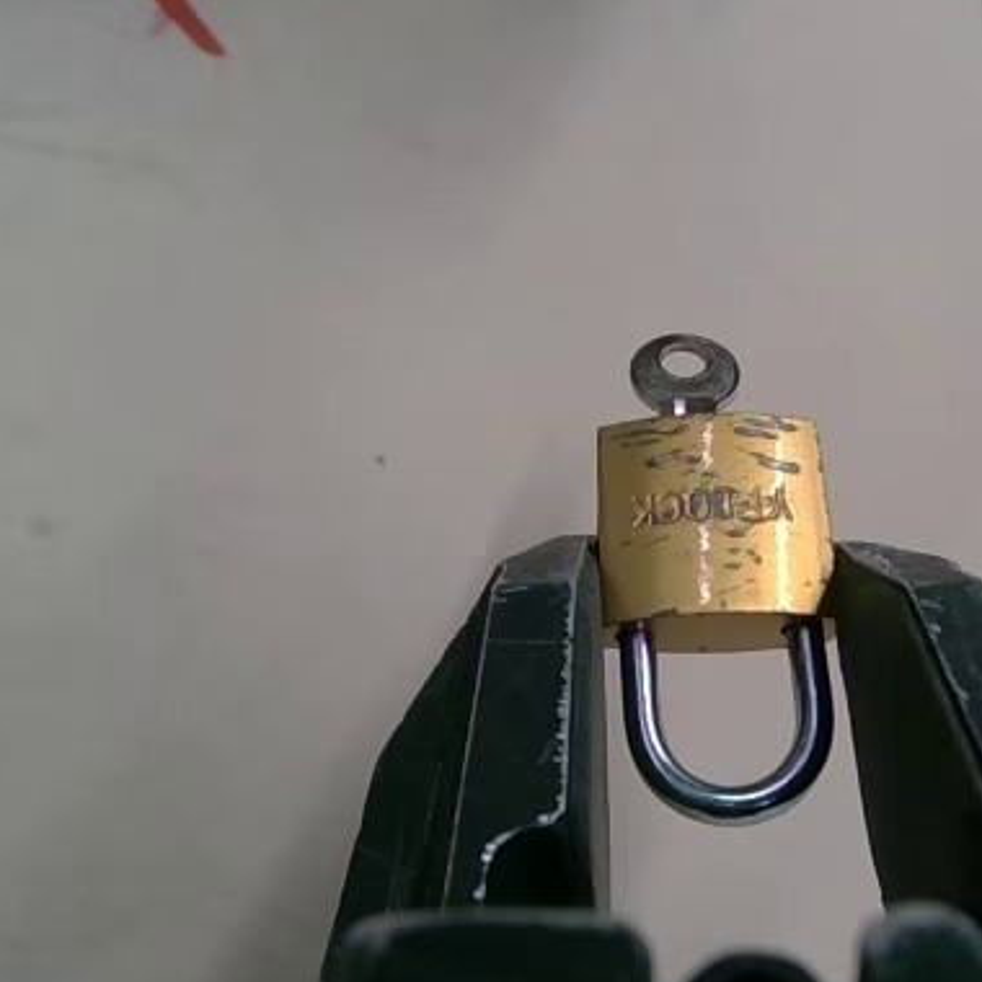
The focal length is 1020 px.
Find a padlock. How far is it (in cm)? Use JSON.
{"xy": [717, 546], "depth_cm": 10.1}
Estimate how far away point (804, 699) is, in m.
0.10
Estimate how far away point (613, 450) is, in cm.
10.9
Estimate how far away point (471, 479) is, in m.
0.16
